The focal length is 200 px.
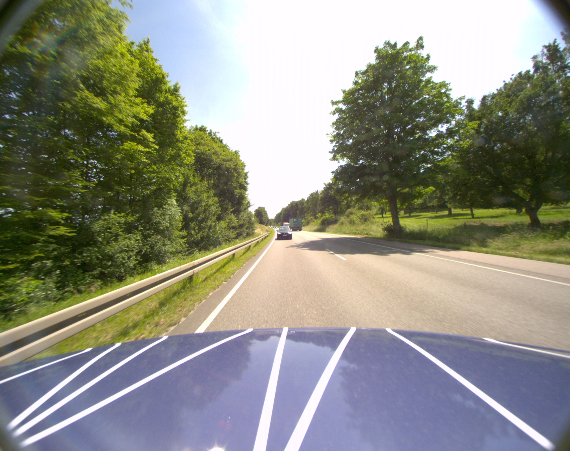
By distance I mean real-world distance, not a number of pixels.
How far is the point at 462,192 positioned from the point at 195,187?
2874 centimetres

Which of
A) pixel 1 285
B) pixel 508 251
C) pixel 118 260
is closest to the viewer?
pixel 1 285

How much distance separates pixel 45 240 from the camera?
4.62m

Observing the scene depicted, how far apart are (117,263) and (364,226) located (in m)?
30.9

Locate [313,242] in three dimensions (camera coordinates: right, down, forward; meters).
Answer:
(2.62, 1.43, 19.28)

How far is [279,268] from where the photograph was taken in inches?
311

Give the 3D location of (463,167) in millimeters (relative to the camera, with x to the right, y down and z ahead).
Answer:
(18588, -6289, 20927)

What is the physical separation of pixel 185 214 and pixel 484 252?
17.2 meters

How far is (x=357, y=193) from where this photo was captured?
2167cm

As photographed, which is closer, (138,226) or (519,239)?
(138,226)

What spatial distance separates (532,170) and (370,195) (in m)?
13.4

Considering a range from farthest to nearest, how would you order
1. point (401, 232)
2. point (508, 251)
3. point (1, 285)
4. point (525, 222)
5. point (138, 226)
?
point (525, 222)
point (401, 232)
point (508, 251)
point (138, 226)
point (1, 285)

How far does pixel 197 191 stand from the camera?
1344cm

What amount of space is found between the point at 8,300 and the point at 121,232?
339 centimetres

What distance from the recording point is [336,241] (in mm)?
19289

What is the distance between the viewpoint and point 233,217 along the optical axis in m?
17.8

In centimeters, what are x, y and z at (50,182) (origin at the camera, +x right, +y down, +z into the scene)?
(-648, -126, 551)

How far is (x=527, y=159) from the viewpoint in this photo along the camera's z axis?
1980 centimetres

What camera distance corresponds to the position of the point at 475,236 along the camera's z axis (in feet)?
51.5

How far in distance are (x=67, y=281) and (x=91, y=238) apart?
50.6 inches

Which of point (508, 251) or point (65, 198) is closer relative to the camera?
point (65, 198)

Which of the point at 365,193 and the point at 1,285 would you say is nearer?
the point at 1,285

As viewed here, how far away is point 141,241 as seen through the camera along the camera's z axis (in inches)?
326
